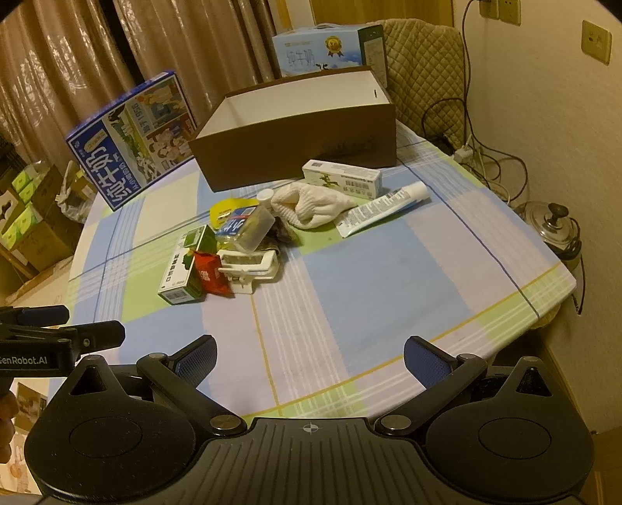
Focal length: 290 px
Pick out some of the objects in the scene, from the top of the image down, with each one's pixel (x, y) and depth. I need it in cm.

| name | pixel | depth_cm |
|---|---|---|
| quilted beige chair | [425, 60] | 71.3 |
| brown open cardboard box | [267, 132] | 41.7 |
| blue board game box | [143, 135] | 51.7 |
| green and white box | [352, 180] | 41.2 |
| white knitted glove | [304, 206] | 37.8 |
| white toothpaste tube | [349, 222] | 39.1 |
| clear plastic container | [245, 228] | 33.4 |
| red snack packet | [207, 265] | 33.3 |
| white plastic clip | [240, 269] | 34.9 |
| green and white box | [180, 283] | 34.2 |

